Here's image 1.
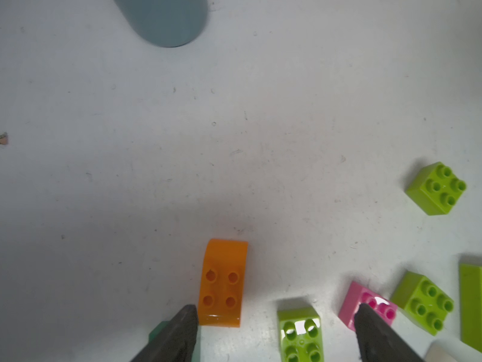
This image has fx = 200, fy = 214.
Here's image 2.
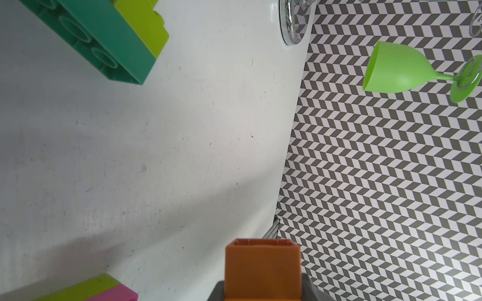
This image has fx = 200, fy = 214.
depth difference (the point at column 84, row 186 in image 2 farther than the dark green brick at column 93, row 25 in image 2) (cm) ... 3.7
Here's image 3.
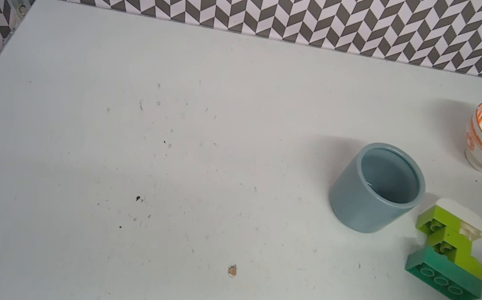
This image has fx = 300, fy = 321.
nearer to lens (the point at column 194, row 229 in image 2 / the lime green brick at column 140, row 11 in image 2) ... lime green brick at column 140, row 11 in image 2
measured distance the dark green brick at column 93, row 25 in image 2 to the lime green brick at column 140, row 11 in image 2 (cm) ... 2.9
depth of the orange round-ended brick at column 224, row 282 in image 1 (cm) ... 14.9
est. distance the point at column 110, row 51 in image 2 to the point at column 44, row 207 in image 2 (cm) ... 9.6
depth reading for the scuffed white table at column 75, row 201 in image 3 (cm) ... 31.0
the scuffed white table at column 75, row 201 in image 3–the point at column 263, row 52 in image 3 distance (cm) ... 37.0
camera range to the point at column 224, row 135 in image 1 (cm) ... 19.3
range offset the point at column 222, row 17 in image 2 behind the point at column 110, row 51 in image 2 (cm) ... 13.1
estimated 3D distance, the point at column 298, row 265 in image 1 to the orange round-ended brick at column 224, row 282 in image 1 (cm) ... 6.4
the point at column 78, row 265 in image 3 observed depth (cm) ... 27.7
